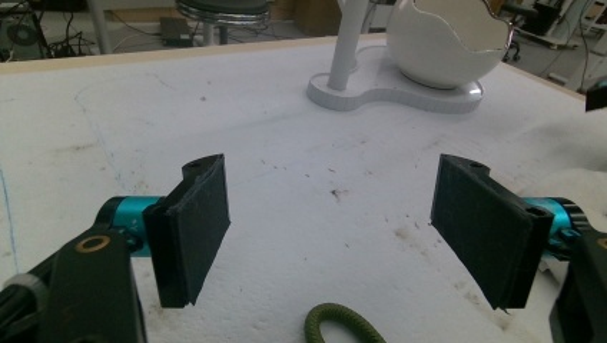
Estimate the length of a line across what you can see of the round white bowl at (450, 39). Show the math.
True span ≈ 13.2 cm
Edges: (387, 44), (508, 44)
Apparent span = 508 - 387 = 121 px
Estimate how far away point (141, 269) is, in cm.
14.7
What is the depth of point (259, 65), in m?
0.36
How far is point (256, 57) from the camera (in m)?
0.38
